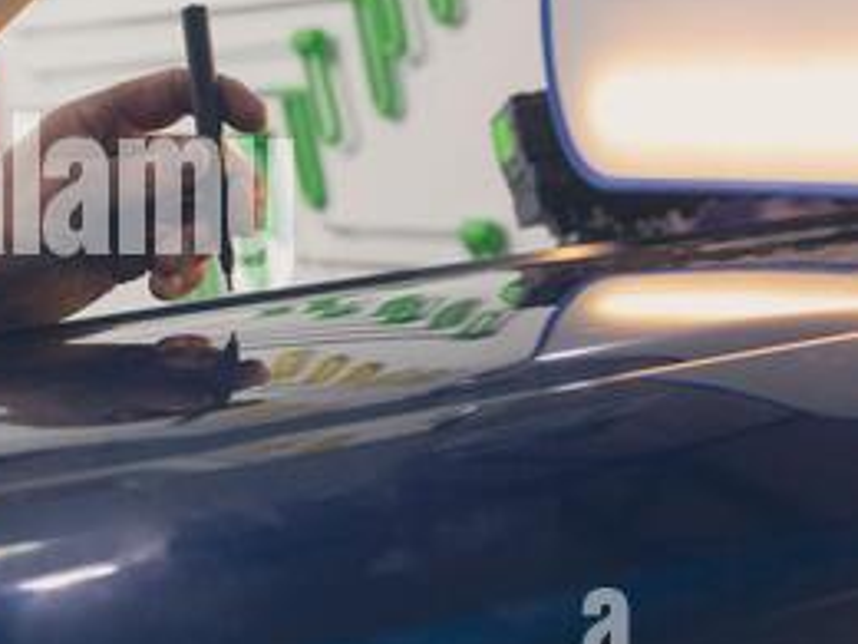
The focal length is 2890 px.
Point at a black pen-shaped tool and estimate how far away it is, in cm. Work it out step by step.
Pixel: (209, 117)
Edges: (196, 8), (232, 288)
Apparent span = √((232 - 196)² + (288 - 8)²) = 282 px
Actual span ≈ 12.3 cm
Depth = focal length · actual span / apparent span = 2890 · 12.3 / 282 = 126.1 cm
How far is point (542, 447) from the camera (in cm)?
97.6
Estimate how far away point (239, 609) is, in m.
0.879
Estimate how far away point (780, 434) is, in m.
1.013
